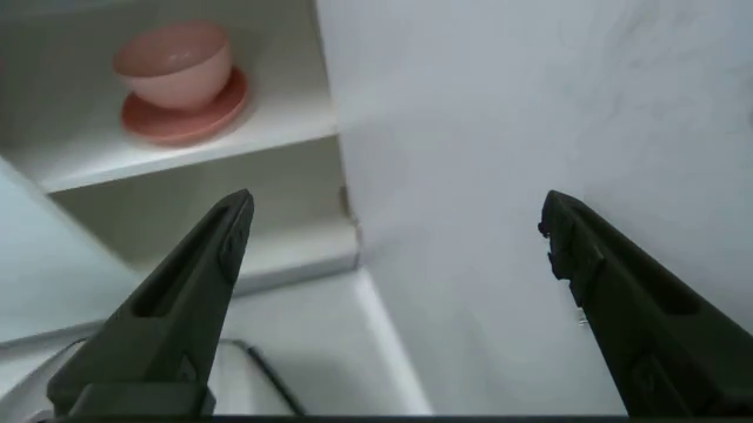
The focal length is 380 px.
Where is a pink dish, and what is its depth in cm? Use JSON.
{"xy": [173, 128], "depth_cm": 45.4}
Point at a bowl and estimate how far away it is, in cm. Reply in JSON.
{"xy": [173, 60], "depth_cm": 51.1}
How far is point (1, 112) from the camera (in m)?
0.510
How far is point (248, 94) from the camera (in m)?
0.486
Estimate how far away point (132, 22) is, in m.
0.599
